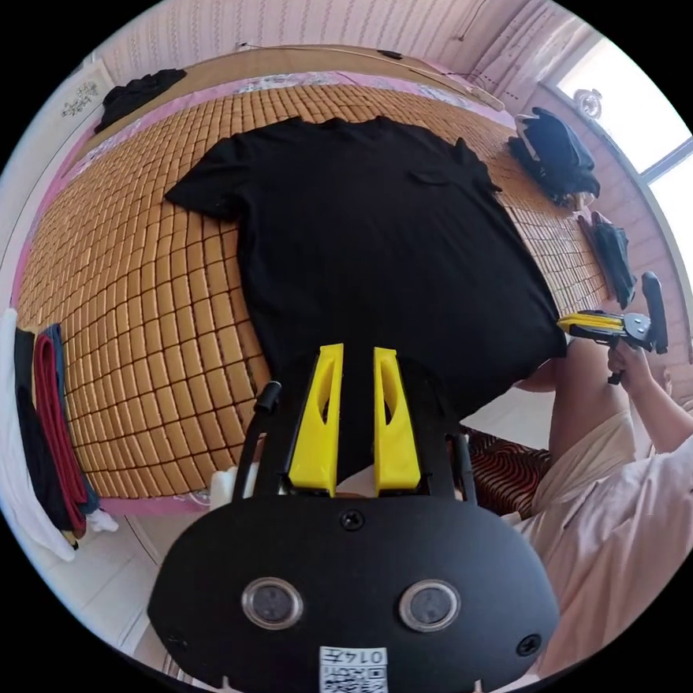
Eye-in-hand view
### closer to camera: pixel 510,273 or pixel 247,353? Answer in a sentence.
Out of pixel 510,273 and pixel 247,353, closest to the camera is pixel 247,353.

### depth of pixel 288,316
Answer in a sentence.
Pixel 288,316 lies at roughly 24.7 cm from the camera.

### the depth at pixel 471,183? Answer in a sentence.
In camera coordinates, pixel 471,183 has a depth of 34.0 cm.

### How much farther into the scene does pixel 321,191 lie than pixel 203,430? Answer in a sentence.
Compared with pixel 203,430, pixel 321,191 is farther from the lens by 6.8 cm.

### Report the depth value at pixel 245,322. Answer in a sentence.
From the lens, pixel 245,322 is about 24.1 cm away.

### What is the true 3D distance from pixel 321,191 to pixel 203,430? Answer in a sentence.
The straight-line distance between pixel 321,191 and pixel 203,430 is 35.3 cm.

